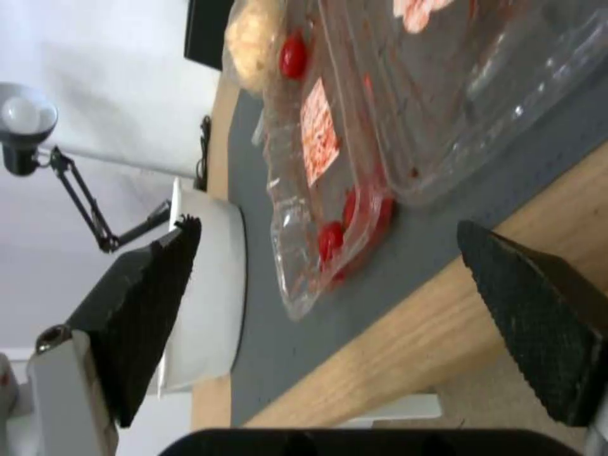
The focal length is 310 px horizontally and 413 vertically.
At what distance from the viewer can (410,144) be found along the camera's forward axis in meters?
0.15

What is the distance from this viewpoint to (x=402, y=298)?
161mm

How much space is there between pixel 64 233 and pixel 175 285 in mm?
1232

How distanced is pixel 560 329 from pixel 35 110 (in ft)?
2.85

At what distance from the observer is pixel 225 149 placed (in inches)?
24.65

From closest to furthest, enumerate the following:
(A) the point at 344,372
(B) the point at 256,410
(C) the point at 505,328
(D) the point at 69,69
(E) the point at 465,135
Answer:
(C) the point at 505,328 < (E) the point at 465,135 < (A) the point at 344,372 < (B) the point at 256,410 < (D) the point at 69,69

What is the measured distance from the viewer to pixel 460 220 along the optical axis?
13.5cm

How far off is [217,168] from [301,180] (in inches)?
19.94

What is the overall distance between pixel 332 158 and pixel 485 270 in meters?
0.12

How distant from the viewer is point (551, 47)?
108 millimetres

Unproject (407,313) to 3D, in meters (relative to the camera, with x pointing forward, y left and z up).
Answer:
(0.158, -0.052, -0.033)

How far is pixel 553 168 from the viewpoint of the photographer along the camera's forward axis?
0.341 feet

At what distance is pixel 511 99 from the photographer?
11.8cm

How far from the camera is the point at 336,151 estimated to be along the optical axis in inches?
8.07

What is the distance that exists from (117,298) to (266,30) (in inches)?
11.02

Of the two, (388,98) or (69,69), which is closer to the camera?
(388,98)

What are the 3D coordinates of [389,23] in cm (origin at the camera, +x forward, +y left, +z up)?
(17.5, -4.8, 8.7)

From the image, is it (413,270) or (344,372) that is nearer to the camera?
(413,270)

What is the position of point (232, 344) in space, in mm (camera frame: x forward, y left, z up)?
(400, 96, -115)

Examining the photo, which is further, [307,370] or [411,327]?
[307,370]

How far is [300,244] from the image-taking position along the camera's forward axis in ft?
0.70

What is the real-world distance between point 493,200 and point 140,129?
0.95 meters

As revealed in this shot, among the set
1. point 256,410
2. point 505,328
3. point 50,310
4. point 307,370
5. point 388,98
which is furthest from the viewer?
point 50,310
